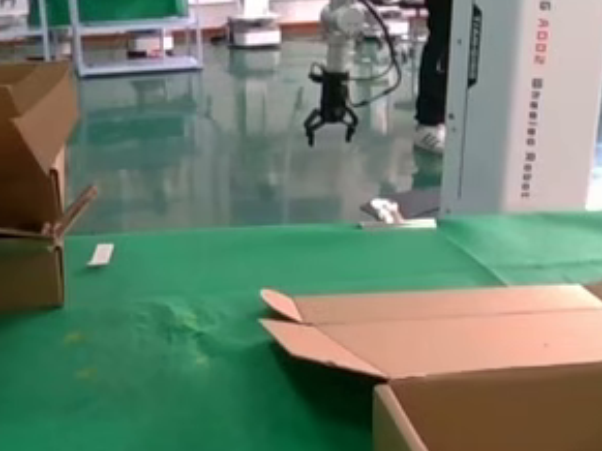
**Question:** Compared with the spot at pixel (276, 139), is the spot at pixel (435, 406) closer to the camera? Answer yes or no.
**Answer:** Yes.

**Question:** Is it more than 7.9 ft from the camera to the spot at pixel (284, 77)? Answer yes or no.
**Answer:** Yes.

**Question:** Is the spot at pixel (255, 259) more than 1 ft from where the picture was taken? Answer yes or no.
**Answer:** Yes.

